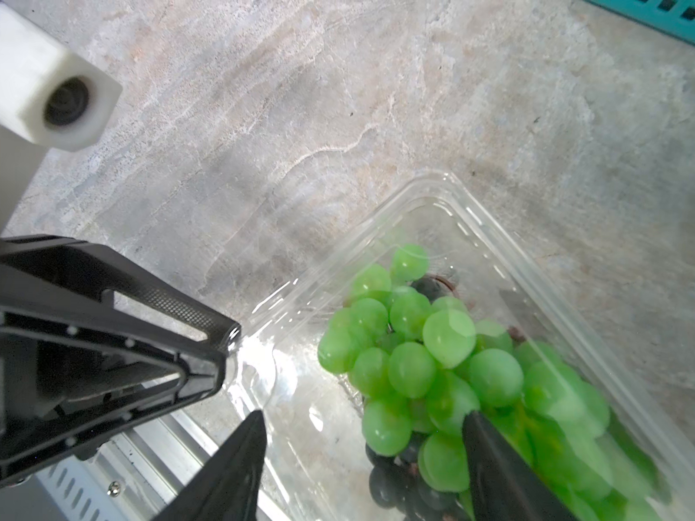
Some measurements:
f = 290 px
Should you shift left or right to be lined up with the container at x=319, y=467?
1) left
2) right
1

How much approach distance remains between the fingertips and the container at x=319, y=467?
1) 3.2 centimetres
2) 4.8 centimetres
2

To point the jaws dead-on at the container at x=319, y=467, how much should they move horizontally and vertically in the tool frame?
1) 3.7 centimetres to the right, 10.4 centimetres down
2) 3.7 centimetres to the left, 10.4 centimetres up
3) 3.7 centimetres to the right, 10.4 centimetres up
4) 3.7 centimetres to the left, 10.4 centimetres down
4

